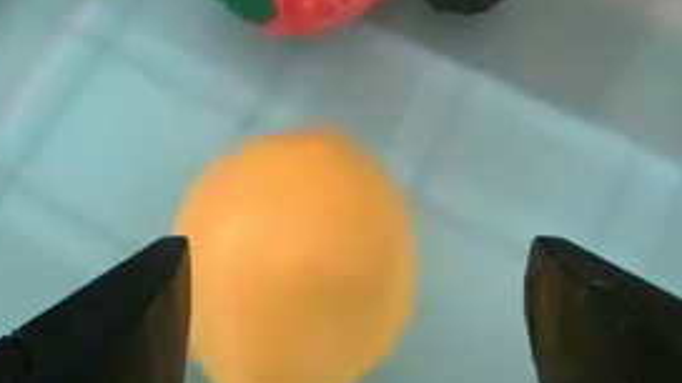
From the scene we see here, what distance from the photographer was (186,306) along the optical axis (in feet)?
0.33

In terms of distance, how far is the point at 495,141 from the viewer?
0.18 metres

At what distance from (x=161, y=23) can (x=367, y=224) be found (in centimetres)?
8.0

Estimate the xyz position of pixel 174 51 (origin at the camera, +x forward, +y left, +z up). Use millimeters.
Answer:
(182, 38, 32)

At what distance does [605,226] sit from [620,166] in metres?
0.01

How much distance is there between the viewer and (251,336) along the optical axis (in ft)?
0.41

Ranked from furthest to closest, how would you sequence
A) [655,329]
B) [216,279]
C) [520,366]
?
[520,366], [216,279], [655,329]

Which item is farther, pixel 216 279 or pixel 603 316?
pixel 216 279

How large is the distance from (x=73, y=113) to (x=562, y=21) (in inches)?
4.47

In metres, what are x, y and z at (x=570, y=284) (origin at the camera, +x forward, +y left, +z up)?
(0.091, -0.025, -0.010)

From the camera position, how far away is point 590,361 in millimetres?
89

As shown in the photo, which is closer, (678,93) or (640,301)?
(640,301)

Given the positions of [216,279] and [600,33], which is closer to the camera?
[216,279]

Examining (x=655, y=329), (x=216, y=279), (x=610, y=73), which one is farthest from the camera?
(x=610, y=73)

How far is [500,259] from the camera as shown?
0.563ft

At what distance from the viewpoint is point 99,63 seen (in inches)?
7.08

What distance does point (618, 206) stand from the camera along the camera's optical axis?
0.578ft

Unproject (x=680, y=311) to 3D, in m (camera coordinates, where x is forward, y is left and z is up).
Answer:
(0.083, -0.033, -0.012)

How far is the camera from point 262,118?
0.584ft

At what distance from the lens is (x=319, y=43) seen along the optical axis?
0.604ft

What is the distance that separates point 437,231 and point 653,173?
49 millimetres

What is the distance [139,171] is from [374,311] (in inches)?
2.66

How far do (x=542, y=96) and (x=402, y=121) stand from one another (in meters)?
0.03
